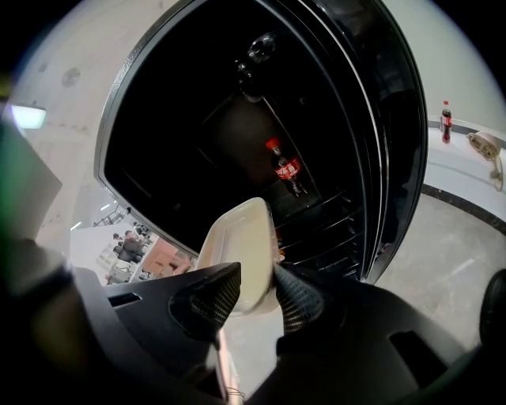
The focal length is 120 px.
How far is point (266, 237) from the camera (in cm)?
12.5
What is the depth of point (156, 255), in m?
1.604
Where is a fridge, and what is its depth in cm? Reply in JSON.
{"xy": [178, 148], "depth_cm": 32.3}
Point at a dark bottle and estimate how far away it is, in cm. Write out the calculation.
Pixel: (287, 166)
Opposite edges: (277, 173), (299, 159)
Size in the image = √((299 − 277)² + (173 − 159)²) = 26 px
Physical size ≈ 6.1 cm
Distance = focal length × physical size / size in the image = 120 × 6.1 / 26 = 28.2 cm
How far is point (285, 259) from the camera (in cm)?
37.3
